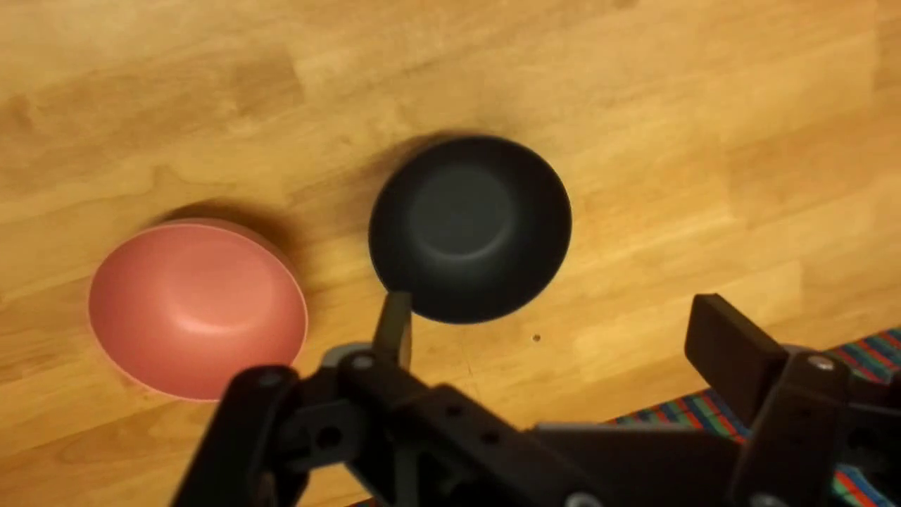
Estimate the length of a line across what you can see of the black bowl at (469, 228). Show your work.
Actual size ~ 16.5 cm
Edge pixels: (398, 168), (543, 289)
Size in the image = sqrt((543 - 398)**2 + (289 - 168)**2) = 189 px
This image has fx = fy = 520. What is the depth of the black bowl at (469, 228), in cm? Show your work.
Depth = focal length * actual size / size in the image = 520 * 16.5 / 189 = 45.4 cm
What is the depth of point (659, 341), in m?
0.593
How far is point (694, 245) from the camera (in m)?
0.544
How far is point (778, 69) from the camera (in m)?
0.477
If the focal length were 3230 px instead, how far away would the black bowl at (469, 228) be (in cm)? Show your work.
Depth = focal length * actual size / size in the image = 3230 * 16.5 / 189 = 282.0 cm
